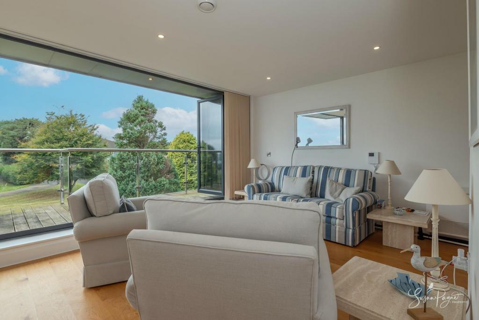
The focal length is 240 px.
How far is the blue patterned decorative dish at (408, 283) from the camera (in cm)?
114.8
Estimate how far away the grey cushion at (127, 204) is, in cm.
234.6
